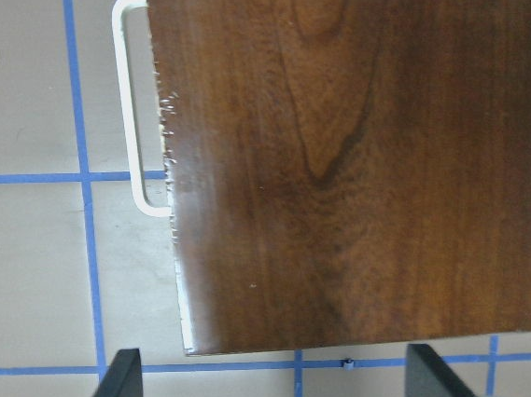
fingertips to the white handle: Left 9.1 centimetres, up 18.6 centimetres and forward 18.2 centimetres.
